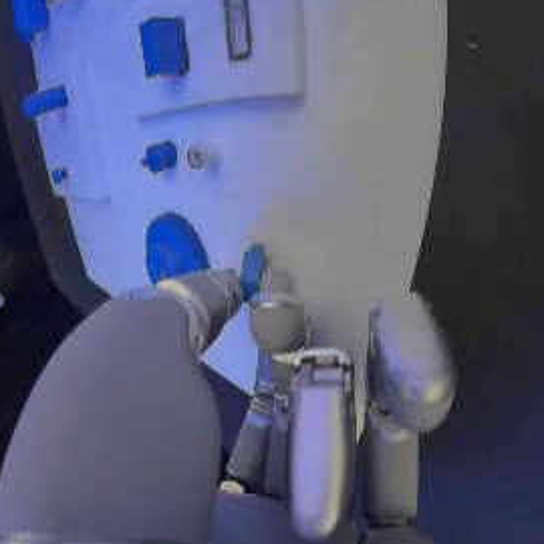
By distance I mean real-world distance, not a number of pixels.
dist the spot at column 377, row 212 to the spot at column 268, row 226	6 cm
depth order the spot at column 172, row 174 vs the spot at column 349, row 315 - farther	the spot at column 172, row 174
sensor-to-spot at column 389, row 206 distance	10 cm
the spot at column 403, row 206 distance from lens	10 cm
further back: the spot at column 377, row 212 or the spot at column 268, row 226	the spot at column 268, row 226
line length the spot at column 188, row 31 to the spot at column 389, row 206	11 cm
